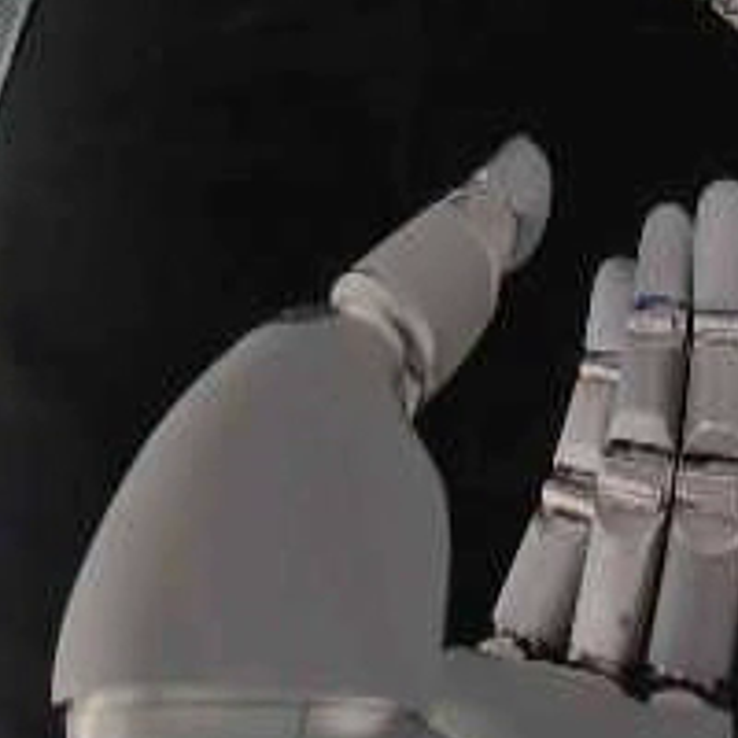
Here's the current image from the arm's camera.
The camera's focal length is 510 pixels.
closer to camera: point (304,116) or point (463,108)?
point (463,108)
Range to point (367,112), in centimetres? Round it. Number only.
72
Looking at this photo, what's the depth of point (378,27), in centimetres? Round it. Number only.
74
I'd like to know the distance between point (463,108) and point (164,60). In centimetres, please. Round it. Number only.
65
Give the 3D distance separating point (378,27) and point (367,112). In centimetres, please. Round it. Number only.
13
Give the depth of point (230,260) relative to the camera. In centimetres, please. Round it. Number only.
76
